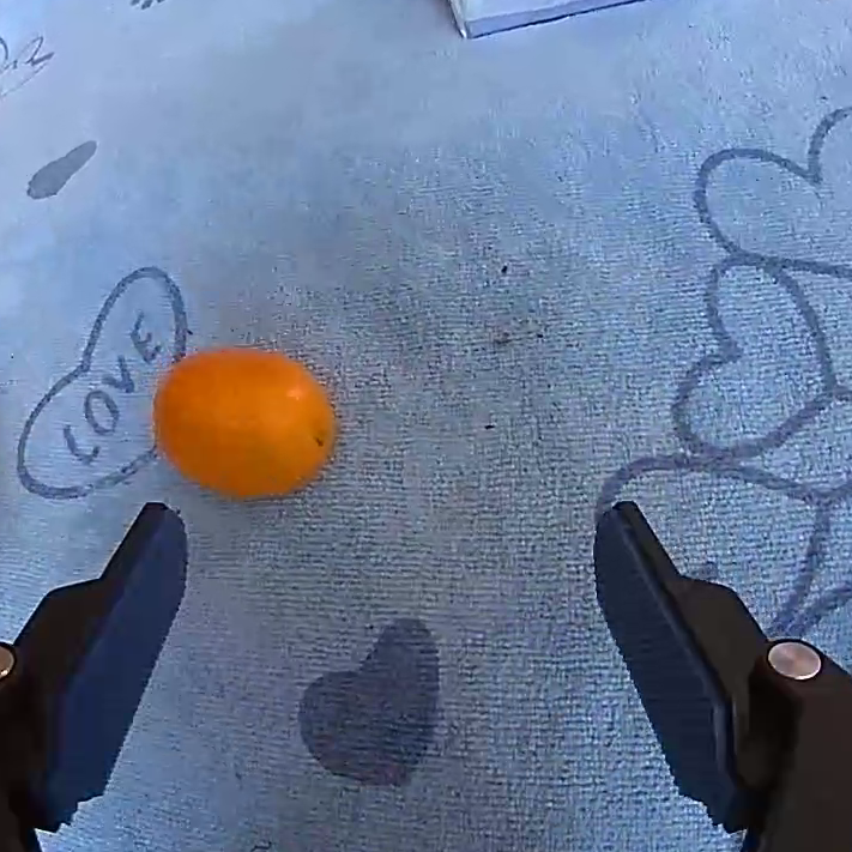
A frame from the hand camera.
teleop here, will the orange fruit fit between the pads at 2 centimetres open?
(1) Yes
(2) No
2
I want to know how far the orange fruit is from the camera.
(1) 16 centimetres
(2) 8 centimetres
1
